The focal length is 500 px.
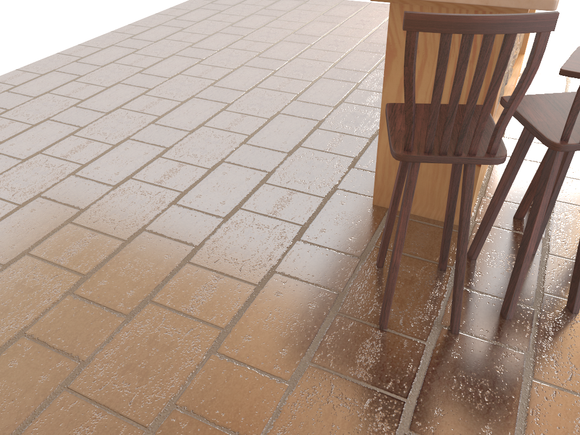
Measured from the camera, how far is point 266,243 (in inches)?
105

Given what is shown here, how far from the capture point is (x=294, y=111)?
397 centimetres

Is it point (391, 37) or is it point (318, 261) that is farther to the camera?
point (318, 261)

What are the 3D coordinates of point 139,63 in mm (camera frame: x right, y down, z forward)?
(-1497, -1531, 4981)

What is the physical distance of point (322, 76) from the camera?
4572mm

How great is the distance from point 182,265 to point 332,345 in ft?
2.93

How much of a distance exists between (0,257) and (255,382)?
1589mm

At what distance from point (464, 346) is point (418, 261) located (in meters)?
0.54

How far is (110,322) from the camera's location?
2.25 metres

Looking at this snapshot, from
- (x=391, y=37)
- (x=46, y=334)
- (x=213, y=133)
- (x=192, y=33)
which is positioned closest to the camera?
(x=46, y=334)

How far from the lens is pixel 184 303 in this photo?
2332 millimetres

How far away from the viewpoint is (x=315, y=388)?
195cm

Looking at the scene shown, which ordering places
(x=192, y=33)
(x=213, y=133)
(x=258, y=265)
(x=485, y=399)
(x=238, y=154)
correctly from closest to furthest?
(x=485, y=399)
(x=258, y=265)
(x=238, y=154)
(x=213, y=133)
(x=192, y=33)

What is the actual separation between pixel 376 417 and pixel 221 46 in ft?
14.6

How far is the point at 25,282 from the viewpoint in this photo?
8.13ft

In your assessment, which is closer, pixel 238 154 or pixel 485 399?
pixel 485 399

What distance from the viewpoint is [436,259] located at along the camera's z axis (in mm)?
2531

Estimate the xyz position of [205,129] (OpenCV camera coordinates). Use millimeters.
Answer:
(-636, -661, 3771)

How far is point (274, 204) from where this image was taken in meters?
2.96

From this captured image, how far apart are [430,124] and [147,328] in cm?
147

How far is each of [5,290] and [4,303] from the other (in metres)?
0.10

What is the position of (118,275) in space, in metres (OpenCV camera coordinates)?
(-0.86, 0.29, 2.50)

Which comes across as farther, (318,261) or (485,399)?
(318,261)
